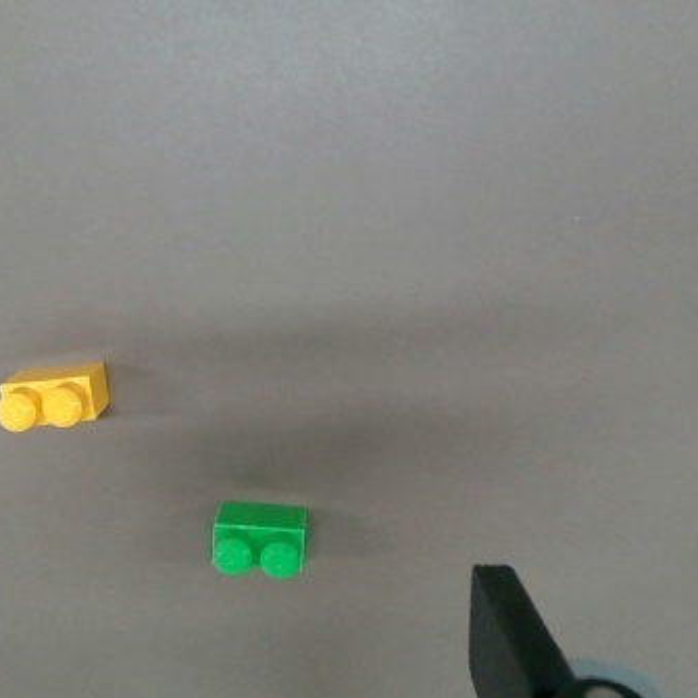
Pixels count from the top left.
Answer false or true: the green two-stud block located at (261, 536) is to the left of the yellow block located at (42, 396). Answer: false
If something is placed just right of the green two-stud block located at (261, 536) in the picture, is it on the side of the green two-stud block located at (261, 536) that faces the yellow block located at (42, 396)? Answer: no
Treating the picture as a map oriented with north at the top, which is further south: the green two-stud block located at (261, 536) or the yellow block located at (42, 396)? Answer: the green two-stud block
